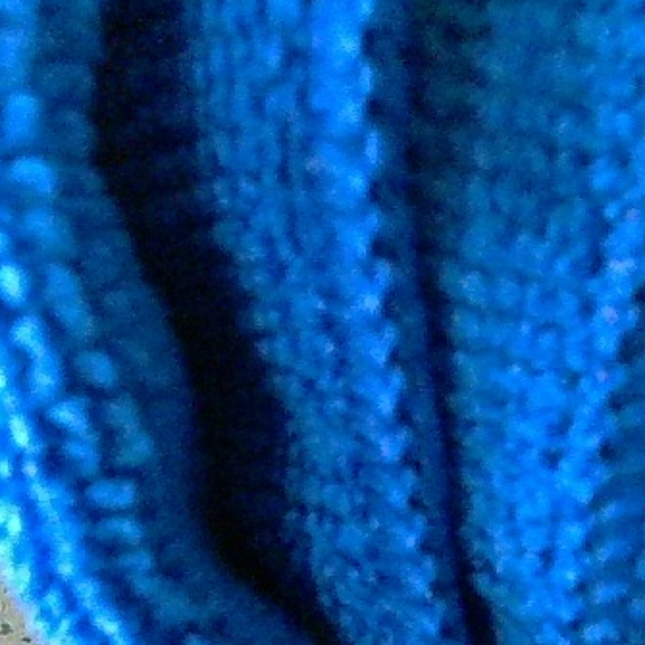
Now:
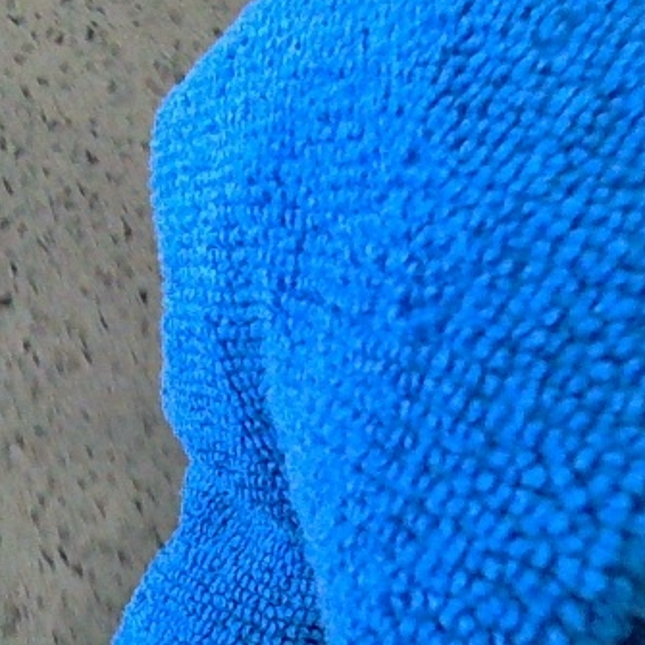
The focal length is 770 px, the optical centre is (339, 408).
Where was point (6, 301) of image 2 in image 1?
out of view
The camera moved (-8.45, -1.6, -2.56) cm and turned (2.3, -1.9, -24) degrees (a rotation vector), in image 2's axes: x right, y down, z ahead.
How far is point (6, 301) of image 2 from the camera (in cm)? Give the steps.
In image 1: out of view, so can't triangulate
Depth ≈ 14.8 cm
